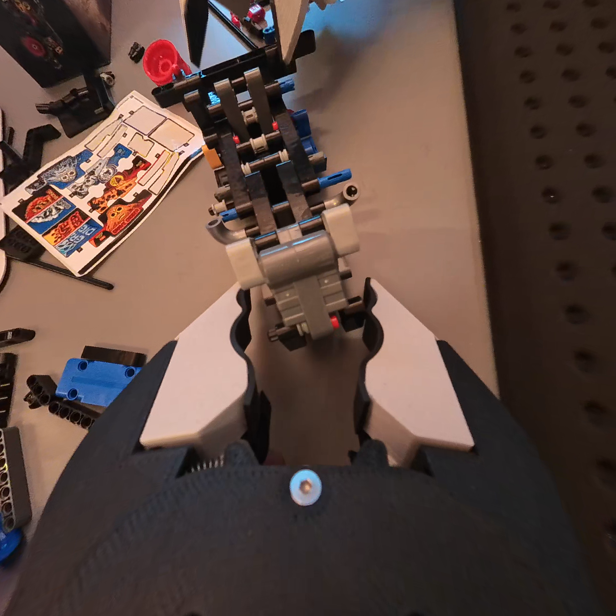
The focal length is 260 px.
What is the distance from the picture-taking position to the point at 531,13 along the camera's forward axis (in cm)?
17.3

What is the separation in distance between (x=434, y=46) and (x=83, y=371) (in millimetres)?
342

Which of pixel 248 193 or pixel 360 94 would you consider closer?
pixel 248 193

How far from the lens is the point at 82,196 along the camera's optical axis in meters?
0.202

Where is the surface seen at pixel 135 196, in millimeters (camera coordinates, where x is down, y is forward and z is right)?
(-86, 198, -132)

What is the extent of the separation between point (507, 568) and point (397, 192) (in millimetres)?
180

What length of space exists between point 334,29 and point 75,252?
0.277m

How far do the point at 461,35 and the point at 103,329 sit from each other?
33.6 cm

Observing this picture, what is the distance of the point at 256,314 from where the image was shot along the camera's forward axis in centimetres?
16.1

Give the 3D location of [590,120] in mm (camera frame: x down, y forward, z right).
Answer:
(-106, 146, 159)

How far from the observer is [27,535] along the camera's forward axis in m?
0.140

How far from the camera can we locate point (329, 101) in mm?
201

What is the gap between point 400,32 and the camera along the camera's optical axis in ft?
0.696

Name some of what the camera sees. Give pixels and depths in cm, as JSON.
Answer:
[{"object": "grey bench", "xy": [166, 300], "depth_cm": 17.1}, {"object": "lego chassis", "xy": [266, 166], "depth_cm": 13.1}, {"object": "dark perforated board", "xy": [550, 233], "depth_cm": 13.2}]

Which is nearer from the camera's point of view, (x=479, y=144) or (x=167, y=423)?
(x=167, y=423)

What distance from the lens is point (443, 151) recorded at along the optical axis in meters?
0.176

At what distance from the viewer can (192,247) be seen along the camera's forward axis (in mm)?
179

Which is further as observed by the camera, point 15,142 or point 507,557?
point 15,142
